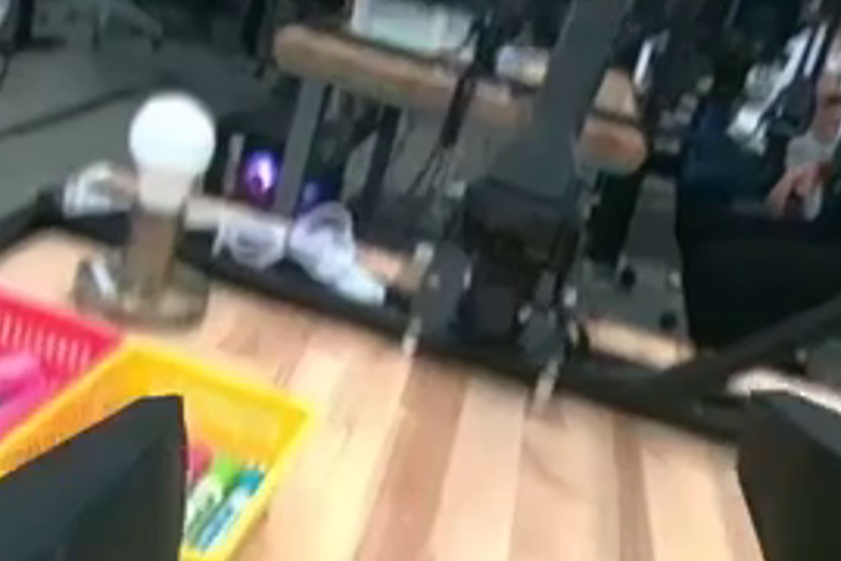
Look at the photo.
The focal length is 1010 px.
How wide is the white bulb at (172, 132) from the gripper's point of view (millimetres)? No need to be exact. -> roughly 55 millimeters
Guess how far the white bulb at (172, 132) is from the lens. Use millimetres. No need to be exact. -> About 691 millimeters.
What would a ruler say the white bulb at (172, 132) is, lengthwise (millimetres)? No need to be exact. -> Estimated 82 millimeters.
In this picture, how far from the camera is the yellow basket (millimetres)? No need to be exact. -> The yellow basket sits about 550 millimeters away.
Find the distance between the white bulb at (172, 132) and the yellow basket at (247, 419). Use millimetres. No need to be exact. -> Close to 236 millimeters.
